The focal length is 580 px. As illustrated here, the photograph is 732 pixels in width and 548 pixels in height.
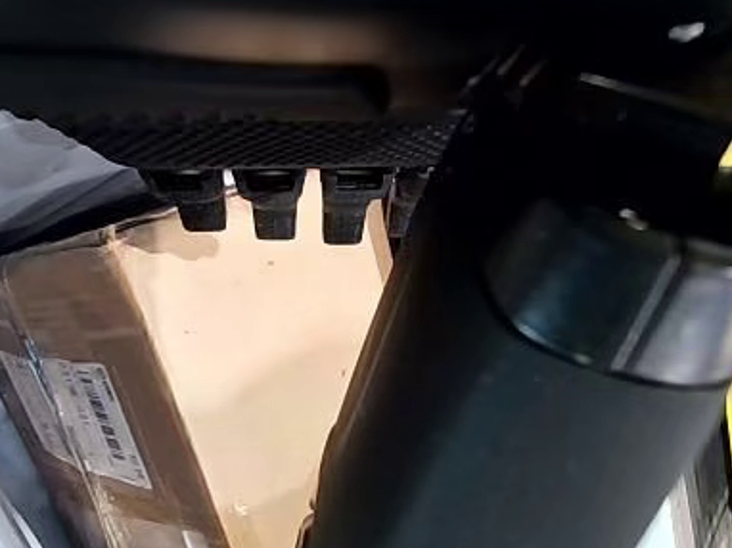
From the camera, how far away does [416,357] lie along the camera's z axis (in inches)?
2.32

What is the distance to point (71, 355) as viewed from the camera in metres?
0.27

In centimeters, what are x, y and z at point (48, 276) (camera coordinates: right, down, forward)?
(-14.0, 0.1, 24.8)

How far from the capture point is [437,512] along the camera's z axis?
61 millimetres

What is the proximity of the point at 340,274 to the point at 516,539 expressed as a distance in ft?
0.84

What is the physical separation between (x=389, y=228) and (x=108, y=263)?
0.397 feet

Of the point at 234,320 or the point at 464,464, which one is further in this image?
the point at 234,320

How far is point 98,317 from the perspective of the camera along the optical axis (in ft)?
0.79

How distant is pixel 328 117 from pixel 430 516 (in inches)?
1.71

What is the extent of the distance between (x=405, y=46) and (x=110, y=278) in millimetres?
202

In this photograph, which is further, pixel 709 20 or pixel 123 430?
pixel 123 430

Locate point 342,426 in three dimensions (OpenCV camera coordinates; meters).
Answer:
(-0.003, 0.018, 0.070)

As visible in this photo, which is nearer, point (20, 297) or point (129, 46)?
point (129, 46)

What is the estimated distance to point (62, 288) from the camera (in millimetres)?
246

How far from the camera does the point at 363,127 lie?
0.07 metres

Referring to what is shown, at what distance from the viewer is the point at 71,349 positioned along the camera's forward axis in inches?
10.35

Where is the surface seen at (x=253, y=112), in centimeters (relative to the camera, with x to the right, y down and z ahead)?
(-1.2, -1.7, 6.1)

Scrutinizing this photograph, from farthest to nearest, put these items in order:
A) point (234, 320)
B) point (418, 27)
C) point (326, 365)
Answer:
point (326, 365) → point (234, 320) → point (418, 27)

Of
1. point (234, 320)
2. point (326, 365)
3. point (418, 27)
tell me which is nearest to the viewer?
point (418, 27)

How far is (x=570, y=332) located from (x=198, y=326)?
0.718 ft

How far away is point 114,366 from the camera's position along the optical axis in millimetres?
250

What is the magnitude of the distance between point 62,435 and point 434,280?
0.32 meters

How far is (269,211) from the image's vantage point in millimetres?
169
